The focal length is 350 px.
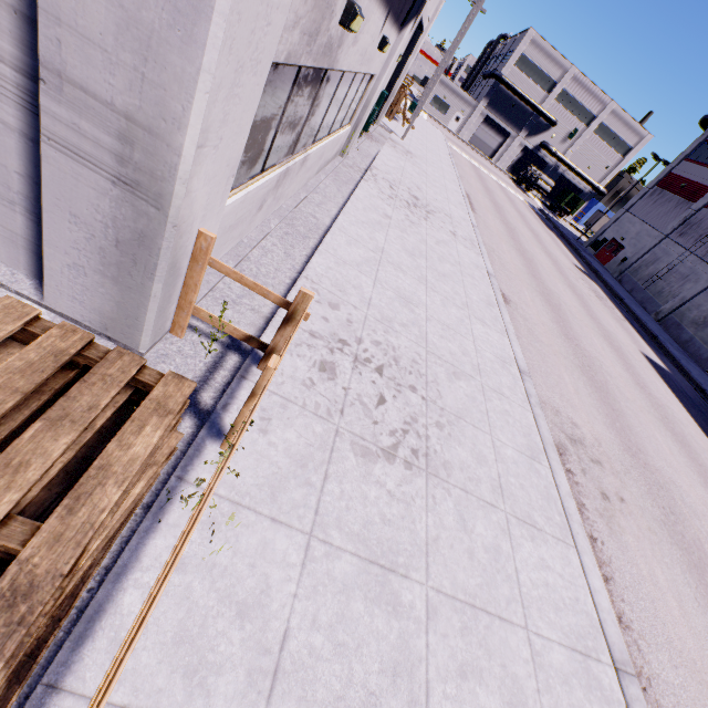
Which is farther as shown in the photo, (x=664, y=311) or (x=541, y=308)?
(x=664, y=311)

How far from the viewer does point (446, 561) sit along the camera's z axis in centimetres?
362

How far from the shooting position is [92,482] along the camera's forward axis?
1555 mm

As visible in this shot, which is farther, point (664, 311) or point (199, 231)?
point (664, 311)

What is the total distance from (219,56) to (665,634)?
8.23 metres

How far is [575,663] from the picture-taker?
362cm

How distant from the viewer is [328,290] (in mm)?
5863

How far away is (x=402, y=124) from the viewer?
26656 mm

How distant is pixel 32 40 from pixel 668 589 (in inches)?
389

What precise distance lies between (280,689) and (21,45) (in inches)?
176

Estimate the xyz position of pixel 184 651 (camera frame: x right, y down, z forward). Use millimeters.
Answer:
(-1061, 1855, 2211)

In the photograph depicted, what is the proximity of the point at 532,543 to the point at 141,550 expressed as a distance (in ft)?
14.2

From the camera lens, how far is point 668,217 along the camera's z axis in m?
32.6

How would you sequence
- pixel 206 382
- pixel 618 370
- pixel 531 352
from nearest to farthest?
1. pixel 206 382
2. pixel 531 352
3. pixel 618 370

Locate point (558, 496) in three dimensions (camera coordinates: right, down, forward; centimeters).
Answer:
(311, 217, 540)

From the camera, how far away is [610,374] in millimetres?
12289

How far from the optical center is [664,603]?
546 centimetres

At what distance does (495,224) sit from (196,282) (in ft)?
68.4

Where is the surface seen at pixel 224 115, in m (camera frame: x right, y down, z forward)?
(-0.89, -1.64, 2.44)

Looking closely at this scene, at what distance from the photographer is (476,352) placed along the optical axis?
23.8ft

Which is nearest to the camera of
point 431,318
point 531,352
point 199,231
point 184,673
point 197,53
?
point 197,53

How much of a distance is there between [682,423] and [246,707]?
16.7m

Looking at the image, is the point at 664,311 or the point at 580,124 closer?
the point at 664,311
